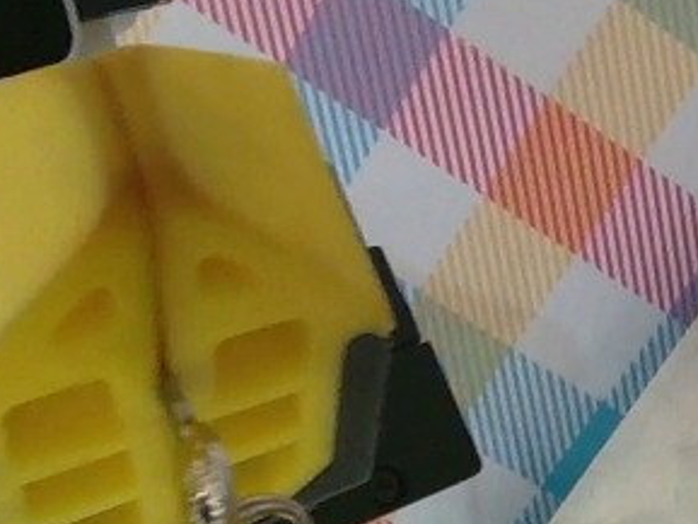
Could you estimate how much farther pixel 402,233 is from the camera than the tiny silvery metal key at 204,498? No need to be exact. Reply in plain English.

Pixel 402,233 sits deeper in the scene than the tiny silvery metal key at 204,498, by 611 mm.

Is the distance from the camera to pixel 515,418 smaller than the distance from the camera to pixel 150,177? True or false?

false

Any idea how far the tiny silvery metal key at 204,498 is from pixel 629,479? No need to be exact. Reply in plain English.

The estimated distance from pixel 629,479 to the tiny silvery metal key at 204,498 is 557 mm.

